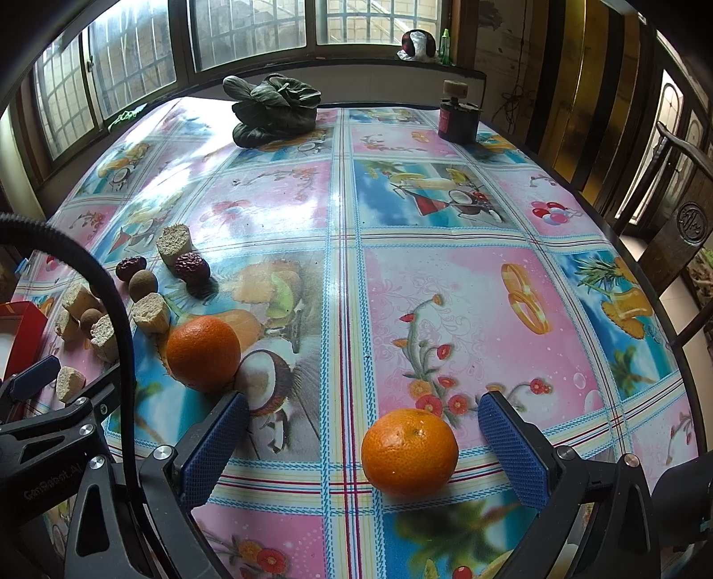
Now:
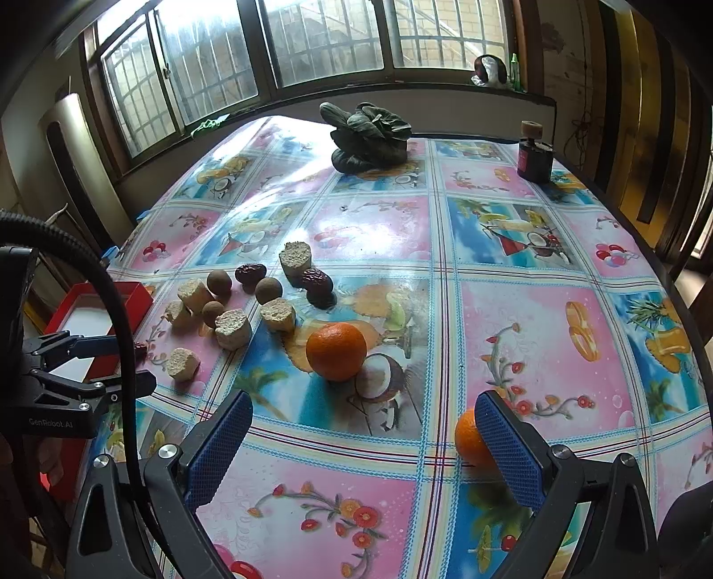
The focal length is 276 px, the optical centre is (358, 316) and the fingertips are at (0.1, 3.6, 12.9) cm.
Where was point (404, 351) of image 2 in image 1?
[291, 343]
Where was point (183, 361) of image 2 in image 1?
[67, 382]
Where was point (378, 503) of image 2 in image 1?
[281, 544]
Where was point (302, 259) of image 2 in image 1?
[179, 244]
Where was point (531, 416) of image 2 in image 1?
[469, 414]
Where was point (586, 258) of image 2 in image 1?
[521, 216]
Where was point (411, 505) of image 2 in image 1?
[323, 545]
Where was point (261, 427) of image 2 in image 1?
[142, 454]
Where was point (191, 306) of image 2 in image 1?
[76, 316]
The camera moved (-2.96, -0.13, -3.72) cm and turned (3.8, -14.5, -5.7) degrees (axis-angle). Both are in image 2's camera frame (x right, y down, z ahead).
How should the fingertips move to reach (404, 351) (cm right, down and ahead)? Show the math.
Match in image 1: (291, 343)
Lens distortion: small
Without the rotation = (291, 343) rotated by (-3.8, 14.5, 5.7) degrees = (359, 357)
Disparity in x = 359 - 404 = -45 px
Pixels from centre = 359 - 358 = 1 px
Depth = (focal length × move right - pixels from centre × move ahead) / disparity = (276 × (-2.96) - 1 × (-3.72)) / (-45) = (-816.96 - (-3.72)) / (-45) = -813.24 / (-45) = 18.1 cm
Right of the camera = (x - centre x) × depth / focal length = (404 - 358) × 18.1 / 276 = 3.0 cm
Down from the camera = (y - centre y) × depth / focal length = (351 - 316) × 18.1 / 276 = 2.3 cm
Offset = (right, down, depth) - fingertips = (3.0, 2.3, 18.1) - (0.1, 3.6, 12.9) = (2.9, -1.3, 5.2) cm
Between the fingers? no
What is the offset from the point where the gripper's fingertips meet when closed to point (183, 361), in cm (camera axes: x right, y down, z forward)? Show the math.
Match in image 1: (67, 382)
Lens distortion: too large to triangulate
Depth by eye ≈ 17.3 cm
Right of the camera ≈ -13.0 cm
Down from the camera ≈ 3.4 cm
Offset = (right, down, depth) - fingertips = (-13.0, 3.4, 17.3) - (0.1, 3.6, 12.9) = (-13.1, -0.2, 4.4) cm
Between the fingers? no
